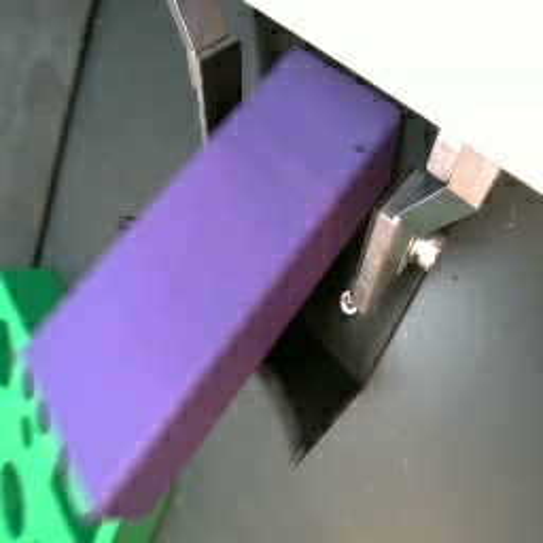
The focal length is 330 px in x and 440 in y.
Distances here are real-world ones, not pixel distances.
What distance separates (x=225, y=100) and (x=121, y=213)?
16.8 cm

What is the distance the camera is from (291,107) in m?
0.14

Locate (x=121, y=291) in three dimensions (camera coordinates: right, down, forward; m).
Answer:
(-0.053, 0.005, 0.122)

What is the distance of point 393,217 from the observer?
107 millimetres

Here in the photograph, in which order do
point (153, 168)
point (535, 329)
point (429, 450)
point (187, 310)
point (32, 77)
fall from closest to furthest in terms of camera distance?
point (187, 310)
point (535, 329)
point (429, 450)
point (153, 168)
point (32, 77)

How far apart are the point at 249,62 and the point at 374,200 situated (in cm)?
11.7

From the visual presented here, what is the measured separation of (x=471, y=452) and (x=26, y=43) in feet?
1.32

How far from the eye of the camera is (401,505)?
167mm

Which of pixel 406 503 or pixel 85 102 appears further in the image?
pixel 85 102

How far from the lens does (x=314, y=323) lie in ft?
0.60

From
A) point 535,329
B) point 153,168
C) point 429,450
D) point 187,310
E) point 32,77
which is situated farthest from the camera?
point 32,77

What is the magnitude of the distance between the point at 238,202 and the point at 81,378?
7.2 cm

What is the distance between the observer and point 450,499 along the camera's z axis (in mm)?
155

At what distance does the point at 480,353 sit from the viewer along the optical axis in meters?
0.15

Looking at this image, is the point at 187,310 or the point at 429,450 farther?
the point at 429,450

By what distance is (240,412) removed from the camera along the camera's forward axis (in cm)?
22.2

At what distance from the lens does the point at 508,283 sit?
14.2cm

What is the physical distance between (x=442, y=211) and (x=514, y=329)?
0.07 meters

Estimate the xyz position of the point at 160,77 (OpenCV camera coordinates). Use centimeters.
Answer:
(-8.3, -11.6, 25.9)

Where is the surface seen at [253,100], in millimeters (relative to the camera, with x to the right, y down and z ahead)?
(-5, -58, 149)

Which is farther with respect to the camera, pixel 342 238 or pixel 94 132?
pixel 94 132

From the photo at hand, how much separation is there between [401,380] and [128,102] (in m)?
0.26

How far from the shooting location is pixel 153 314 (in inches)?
4.58
